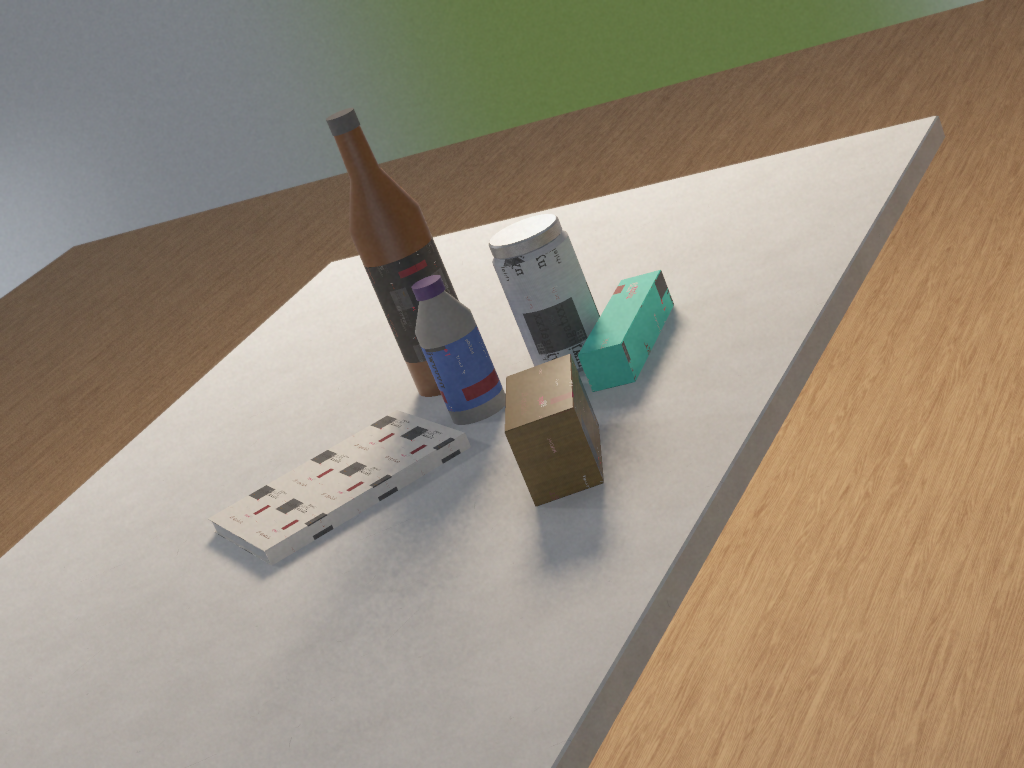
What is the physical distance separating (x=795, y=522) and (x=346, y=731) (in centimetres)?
201.1

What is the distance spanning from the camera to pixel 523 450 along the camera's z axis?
1.61m

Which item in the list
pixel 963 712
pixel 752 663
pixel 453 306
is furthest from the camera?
pixel 752 663

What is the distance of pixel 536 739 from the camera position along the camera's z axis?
128.1 centimetres

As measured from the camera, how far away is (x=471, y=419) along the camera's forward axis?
1.86m

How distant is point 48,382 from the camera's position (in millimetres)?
6099

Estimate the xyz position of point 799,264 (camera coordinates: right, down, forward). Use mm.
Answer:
(288, -120, 1929)

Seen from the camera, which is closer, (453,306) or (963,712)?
(453,306)

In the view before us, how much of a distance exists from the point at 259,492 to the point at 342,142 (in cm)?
35.5

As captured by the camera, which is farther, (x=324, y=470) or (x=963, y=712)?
(x=963, y=712)

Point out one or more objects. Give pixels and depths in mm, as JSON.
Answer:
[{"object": "bottle", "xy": [456, 354], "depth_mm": 1841}]

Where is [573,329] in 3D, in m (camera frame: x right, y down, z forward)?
(0.060, -0.053, 1.865)

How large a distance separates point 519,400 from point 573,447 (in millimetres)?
77

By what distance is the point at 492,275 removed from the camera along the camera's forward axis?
7.532 feet

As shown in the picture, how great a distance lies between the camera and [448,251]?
2467 mm

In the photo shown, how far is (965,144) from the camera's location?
4.82 meters

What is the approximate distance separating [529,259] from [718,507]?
0.41m

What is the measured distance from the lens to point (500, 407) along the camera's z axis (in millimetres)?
1871
